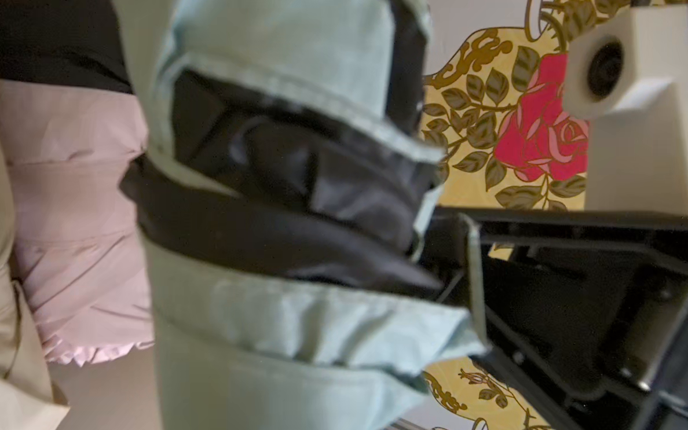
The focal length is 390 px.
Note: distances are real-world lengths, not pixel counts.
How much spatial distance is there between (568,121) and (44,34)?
492 millimetres

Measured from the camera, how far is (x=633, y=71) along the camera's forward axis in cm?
16.6

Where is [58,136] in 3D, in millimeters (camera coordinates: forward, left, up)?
(118, 97, 26)

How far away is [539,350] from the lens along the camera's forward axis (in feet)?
0.40

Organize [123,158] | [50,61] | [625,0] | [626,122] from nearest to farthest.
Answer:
[50,61] < [123,158] < [626,122] < [625,0]

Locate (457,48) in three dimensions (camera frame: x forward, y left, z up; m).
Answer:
(0.508, -0.125, 0.180)

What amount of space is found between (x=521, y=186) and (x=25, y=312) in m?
0.51

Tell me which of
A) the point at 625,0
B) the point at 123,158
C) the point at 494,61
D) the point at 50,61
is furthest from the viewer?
the point at 494,61

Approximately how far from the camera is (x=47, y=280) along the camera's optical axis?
0.13 meters

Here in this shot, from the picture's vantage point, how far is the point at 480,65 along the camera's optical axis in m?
0.50

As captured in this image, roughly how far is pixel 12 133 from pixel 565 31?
49.8 centimetres

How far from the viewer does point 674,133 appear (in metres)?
0.16

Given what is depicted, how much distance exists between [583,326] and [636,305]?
13 millimetres

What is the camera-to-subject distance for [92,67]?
125mm

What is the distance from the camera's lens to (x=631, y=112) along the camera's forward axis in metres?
0.18

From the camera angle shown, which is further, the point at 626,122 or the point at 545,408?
the point at 626,122

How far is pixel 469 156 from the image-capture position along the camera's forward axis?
21.04 inches

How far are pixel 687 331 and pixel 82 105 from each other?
0.18 metres

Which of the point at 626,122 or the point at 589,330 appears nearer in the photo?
the point at 589,330

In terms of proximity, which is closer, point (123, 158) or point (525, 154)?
point (123, 158)

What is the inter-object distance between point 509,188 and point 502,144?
5.1 centimetres

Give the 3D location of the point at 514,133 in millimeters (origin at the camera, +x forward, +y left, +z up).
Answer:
(506, -188, 85)

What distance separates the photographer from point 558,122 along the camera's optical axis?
1.593 ft
